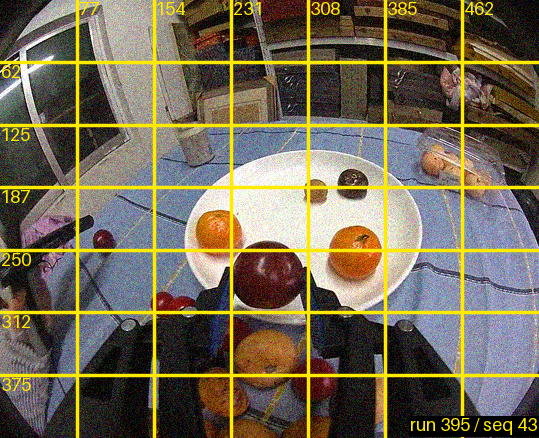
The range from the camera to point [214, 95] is 1250 mm.
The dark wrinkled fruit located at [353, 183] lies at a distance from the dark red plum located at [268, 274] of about 187 mm.
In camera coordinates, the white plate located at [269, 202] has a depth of 272 mm.
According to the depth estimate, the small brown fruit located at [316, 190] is 242 mm from the camera.
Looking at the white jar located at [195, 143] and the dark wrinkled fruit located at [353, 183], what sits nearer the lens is the dark wrinkled fruit.
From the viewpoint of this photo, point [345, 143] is 386 mm away.
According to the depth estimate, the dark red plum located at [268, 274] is 102 mm from the camera.
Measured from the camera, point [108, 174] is 1011 mm away.
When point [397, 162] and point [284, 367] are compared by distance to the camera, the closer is point [284, 367].
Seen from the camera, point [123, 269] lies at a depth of 238 mm.
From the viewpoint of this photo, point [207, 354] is 61 mm away.
